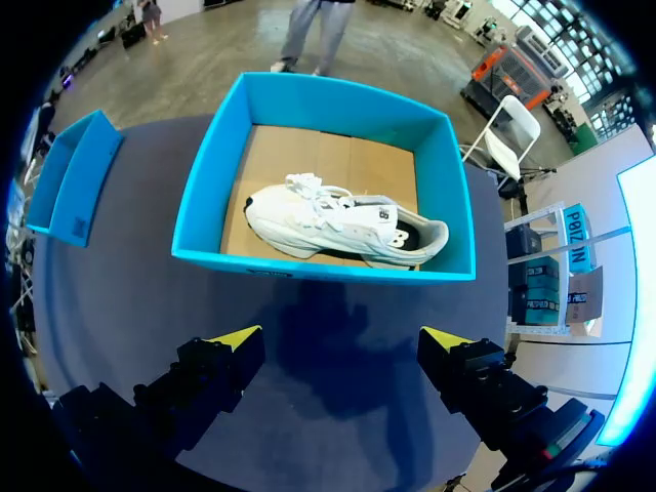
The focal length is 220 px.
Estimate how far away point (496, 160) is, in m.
1.111
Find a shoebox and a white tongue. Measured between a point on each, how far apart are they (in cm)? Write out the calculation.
Shoebox: at (370, 140), depth: about 41.2 cm
White tongue: at (381, 217), depth: about 25.8 cm
Gap in the image plane: about 19.4 cm
Depth gap = 41.2 - 25.8 = 15.4 cm
Total distance = sqrt(gap in the image plane^2 + depth gap^2) = sqrt(19.4^2 + 15.4^2) = 24.8 cm
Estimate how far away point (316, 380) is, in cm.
31.3
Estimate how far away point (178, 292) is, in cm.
28.4
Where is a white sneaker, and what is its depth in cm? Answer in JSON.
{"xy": [303, 217], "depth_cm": 27.1}
